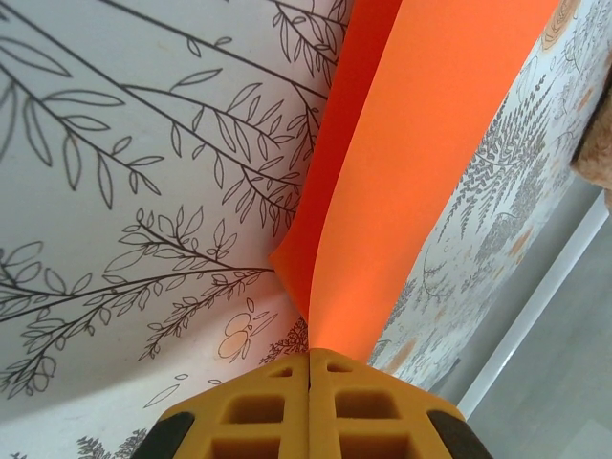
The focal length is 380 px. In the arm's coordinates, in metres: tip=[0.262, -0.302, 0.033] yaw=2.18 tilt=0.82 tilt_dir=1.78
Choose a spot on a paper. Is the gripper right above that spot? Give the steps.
Paper: at (422, 143)
Spot straight below the gripper: (250, 315)
Offset right in the image: about 0.068 m
Offset up in the image: about 0.028 m
Image right, in the arm's axes = (cos(yaw), sin(yaw)) = (cos(2.18), sin(2.18)) = (-0.572, 0.820)
Image up, in the arm's axes = (-sin(yaw), cos(yaw)) = (-0.820, -0.572)
Move = offset right * image right + offset up * image up = 0.068 * (-0.572, 0.820) + 0.028 * (-0.820, -0.572) = (-0.062, 0.040) m
New position = tip + move = (0.262, -0.302) + (-0.062, 0.040) = (0.200, -0.262) m
Distance to move = sqrt((-0.062)^2 + 0.040^2) = 0.074 m
Lined up (within 0.02 m)? 0.074 >= 0.02, so no
